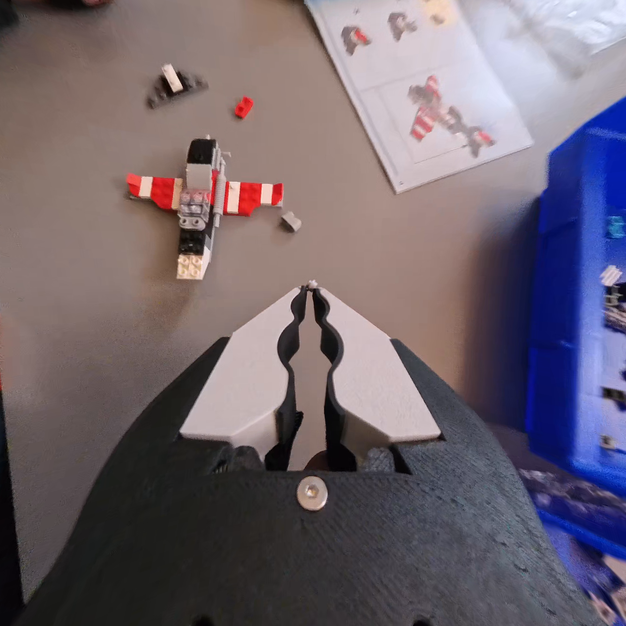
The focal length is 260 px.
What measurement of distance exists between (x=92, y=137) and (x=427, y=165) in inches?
10.44

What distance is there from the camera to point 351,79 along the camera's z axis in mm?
221

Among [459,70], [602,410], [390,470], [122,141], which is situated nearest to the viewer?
[390,470]

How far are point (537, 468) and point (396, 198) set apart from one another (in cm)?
21.6

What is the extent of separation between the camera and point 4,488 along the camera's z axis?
16.8cm

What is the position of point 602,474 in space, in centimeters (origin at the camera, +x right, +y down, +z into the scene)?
(13.8, 7.7, 12.5)

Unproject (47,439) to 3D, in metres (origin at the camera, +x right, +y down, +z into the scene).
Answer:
(-0.172, 0.082, 0.170)

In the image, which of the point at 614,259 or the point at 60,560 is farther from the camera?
the point at 614,259

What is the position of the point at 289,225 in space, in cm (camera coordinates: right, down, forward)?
(-1.8, -6.5, 19.7)

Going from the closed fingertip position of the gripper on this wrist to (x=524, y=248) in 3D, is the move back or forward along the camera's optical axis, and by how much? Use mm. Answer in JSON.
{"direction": "forward", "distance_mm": 51}

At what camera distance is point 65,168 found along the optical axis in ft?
0.66

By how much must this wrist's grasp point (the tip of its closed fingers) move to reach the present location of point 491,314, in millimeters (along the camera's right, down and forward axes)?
(134, 16, 42)

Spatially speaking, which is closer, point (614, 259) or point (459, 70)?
point (614, 259)

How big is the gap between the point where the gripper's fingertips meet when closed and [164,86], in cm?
21.1

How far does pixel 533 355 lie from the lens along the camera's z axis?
0.552ft

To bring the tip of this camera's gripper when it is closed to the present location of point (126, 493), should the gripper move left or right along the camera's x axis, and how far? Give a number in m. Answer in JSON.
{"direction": "left", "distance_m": 0.036}

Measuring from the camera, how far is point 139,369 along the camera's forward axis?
0.18 m

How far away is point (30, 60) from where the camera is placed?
21.3 centimetres

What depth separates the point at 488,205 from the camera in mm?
209

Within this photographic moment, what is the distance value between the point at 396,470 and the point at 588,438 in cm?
14.3

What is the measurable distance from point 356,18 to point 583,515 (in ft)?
1.31

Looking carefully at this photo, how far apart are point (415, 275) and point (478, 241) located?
2.30 inches

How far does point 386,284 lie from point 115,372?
0.655 feet

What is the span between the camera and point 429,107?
22.0 centimetres

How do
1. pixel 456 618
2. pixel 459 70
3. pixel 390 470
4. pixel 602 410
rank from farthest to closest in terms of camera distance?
pixel 459 70
pixel 602 410
pixel 390 470
pixel 456 618

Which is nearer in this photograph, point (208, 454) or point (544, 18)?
point (208, 454)

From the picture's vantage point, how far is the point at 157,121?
0.21 m
